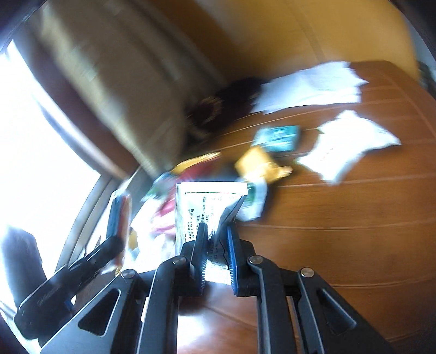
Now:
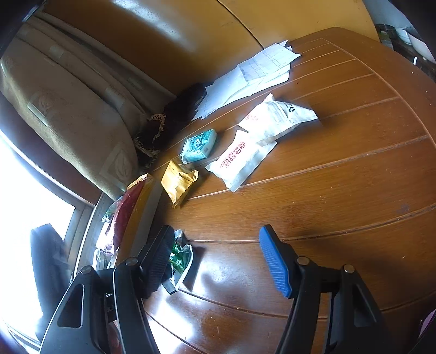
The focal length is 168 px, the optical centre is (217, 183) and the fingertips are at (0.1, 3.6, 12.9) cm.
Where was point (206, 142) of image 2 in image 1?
[293, 136]
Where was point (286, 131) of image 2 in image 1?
[379, 147]
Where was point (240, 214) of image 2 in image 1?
[340, 205]
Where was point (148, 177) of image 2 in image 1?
[219, 157]
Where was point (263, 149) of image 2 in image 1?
[356, 156]
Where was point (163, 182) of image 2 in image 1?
[243, 166]
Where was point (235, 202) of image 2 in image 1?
[333, 194]
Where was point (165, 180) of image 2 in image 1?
[248, 164]
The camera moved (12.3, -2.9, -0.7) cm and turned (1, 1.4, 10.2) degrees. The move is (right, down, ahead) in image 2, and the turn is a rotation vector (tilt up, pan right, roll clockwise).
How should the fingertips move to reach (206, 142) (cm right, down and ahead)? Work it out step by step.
Same point in image 1: (293, 136)
Lens distortion: too large to triangulate
Estimated depth ~ 26.8 cm
Right of the camera ~ -1.7 cm
Down from the camera ~ -6.8 cm
From the fingertips = (right, down, depth) - fingertips = (-1.7, -6.8, 26.8) - (0.1, 3.6, 12.9) = (-1.8, -10.4, 13.9) cm
Between the fingers? no
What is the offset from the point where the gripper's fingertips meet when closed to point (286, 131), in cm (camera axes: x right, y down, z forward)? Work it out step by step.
Same point in image 1: (379, 147)
Lens distortion: too large to triangulate
Estimated depth ~ 14.4 cm
Right of the camera ~ 6.5 cm
Down from the camera ~ -5.0 cm
From the fingertips = (right, down, depth) - fingertips = (6.5, -5.0, 14.4) - (0.1, 3.6, 12.9) = (6.4, -8.6, 1.5) cm
Between the fingers? no
